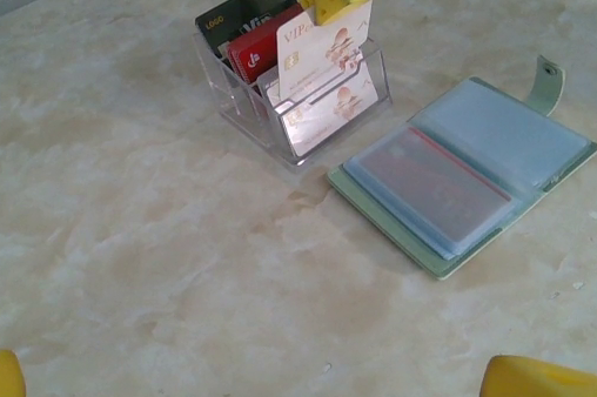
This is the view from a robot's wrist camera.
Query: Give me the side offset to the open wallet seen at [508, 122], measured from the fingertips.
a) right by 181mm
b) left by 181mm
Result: a
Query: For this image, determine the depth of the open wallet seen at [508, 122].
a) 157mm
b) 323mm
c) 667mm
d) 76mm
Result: b
